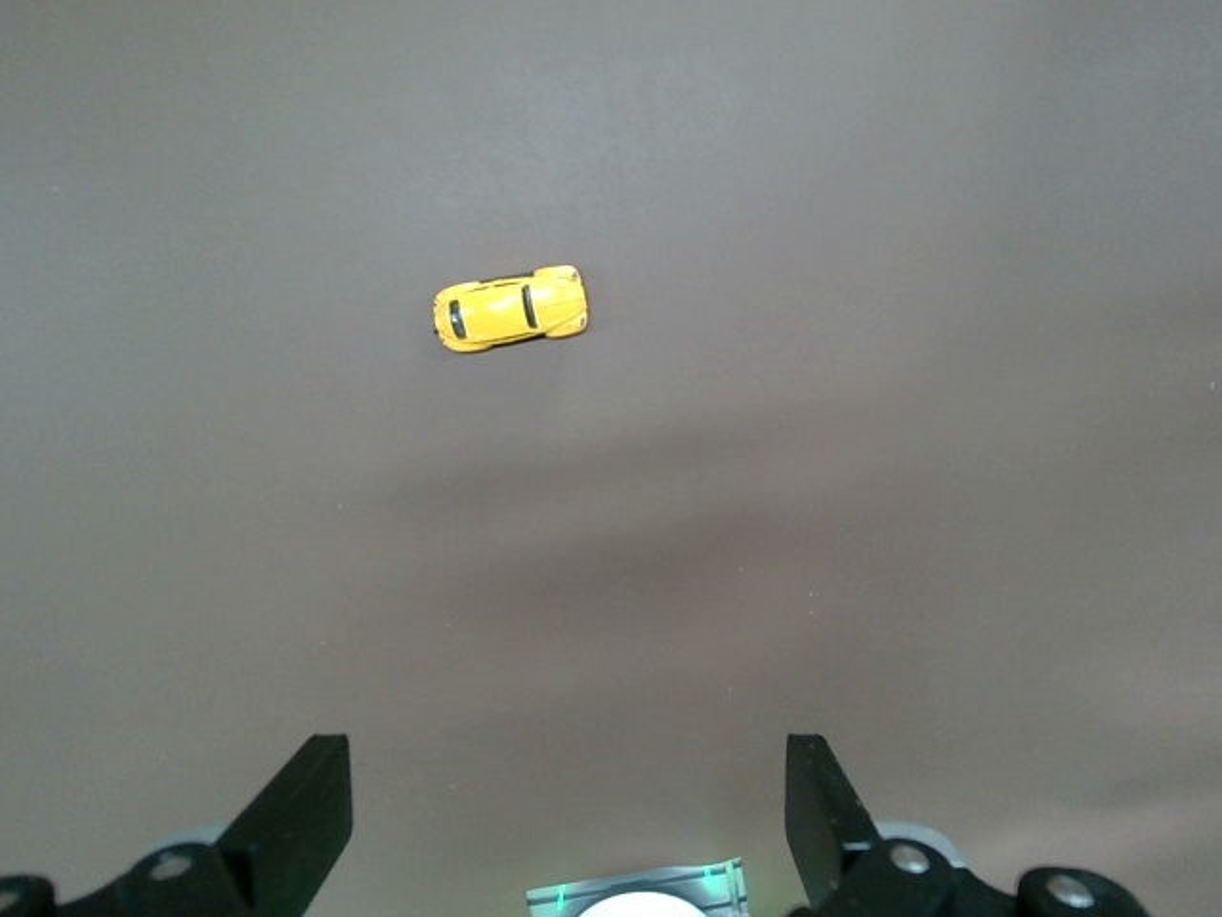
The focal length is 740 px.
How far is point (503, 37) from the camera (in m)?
0.481
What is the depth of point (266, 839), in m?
0.115
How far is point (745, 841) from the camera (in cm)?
64.8
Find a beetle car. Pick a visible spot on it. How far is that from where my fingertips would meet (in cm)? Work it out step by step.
Where the fingertips would meet: pixel (570, 746), depth: about 16.4 cm
Beetle car: pixel (541, 304), depth: about 49.7 cm
Forward = object depth - fingertip depth = 49.7 - 16.4 = 33.3 cm
Right of the fingertips: about -4.0 cm
Down from the fingertips: about -17.1 cm
Distance = sqrt(forward^2 + right^2 + down^2) = sqrt(33.3^2 + (-4.0)^2 + (-17.1)^2) = 37.6 cm
